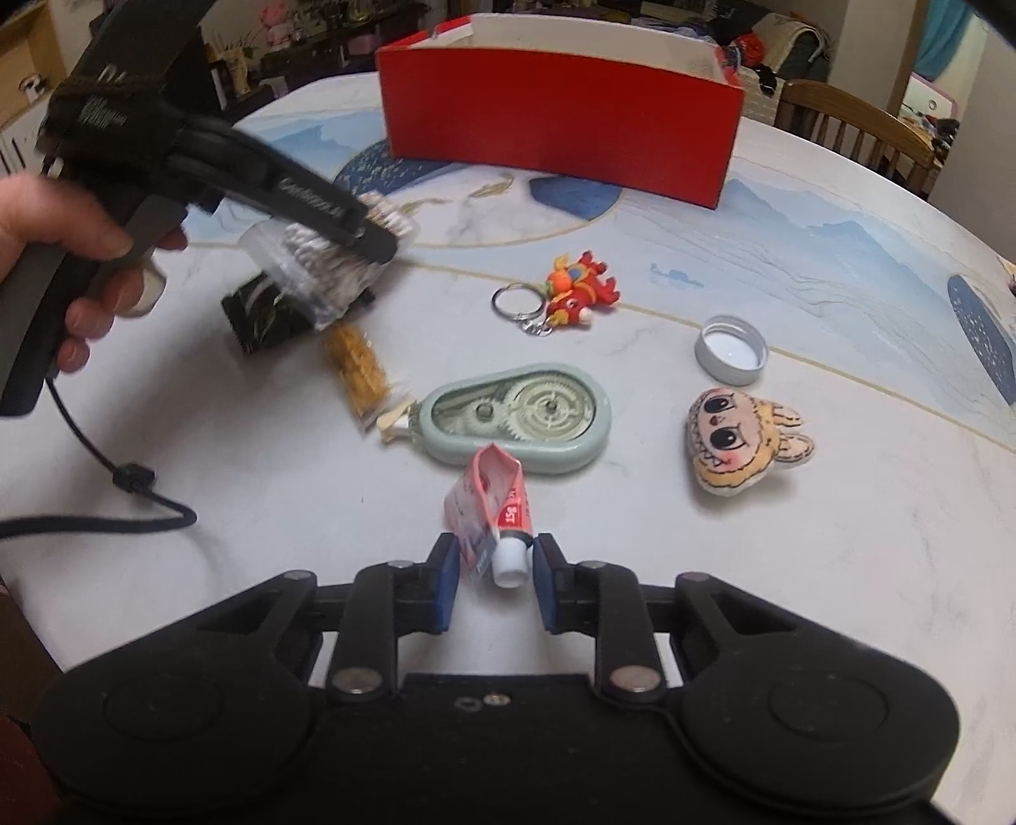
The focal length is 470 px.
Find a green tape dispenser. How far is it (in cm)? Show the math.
Location: (521, 418)
Endpoints: (411, 408), (610, 424)
Span in pixels = sqrt((610 - 411)^2 + (424 - 408)^2) = 200 px
Actual span ≈ 8.4 cm
Distance = focal length * actual span / span in pixels = 470 * 8.4 / 200 = 19.7 cm
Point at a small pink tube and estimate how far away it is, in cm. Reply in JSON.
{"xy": [492, 514], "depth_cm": 13.9}
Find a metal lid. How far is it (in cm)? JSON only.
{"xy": [729, 349], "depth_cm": 23.4}
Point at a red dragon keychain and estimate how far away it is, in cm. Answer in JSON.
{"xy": [571, 294], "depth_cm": 24.6}
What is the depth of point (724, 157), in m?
0.273
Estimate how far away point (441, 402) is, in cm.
20.2
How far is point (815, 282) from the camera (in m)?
0.274
